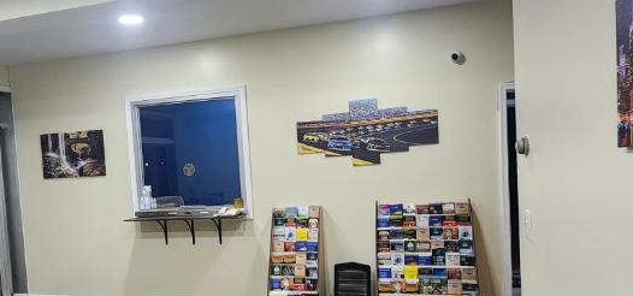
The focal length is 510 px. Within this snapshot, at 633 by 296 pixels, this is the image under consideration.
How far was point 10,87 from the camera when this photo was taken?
4.96 meters

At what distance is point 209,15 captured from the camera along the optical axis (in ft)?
12.8

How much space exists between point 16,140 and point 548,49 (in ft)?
16.1

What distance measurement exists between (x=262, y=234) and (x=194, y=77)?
1.58m

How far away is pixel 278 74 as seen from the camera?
15.2ft

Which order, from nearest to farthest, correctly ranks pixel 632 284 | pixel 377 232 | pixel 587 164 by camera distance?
pixel 632 284, pixel 587 164, pixel 377 232

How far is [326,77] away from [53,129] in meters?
2.81

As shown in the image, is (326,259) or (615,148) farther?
(326,259)

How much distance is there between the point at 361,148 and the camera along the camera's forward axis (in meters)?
4.55

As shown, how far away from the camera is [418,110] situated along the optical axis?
4497 mm

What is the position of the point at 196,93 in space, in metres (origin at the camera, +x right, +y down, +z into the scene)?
(-1.13, -0.51, 4.71)

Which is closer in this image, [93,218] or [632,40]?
[632,40]

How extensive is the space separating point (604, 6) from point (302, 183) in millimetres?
3179

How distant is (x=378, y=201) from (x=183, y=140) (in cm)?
190

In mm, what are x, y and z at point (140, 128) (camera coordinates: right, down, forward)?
(-1755, -199, 4878)

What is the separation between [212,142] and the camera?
4.78 metres

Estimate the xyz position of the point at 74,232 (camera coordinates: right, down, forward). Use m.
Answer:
(-2.52, 0.87, 4.91)

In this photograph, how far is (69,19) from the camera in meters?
3.14

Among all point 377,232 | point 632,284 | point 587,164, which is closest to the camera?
point 632,284

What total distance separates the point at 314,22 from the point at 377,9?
1.75 ft

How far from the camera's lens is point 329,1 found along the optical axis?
392 centimetres

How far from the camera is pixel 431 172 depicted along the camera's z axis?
177 inches

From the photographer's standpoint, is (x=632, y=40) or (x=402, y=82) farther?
(x=402, y=82)
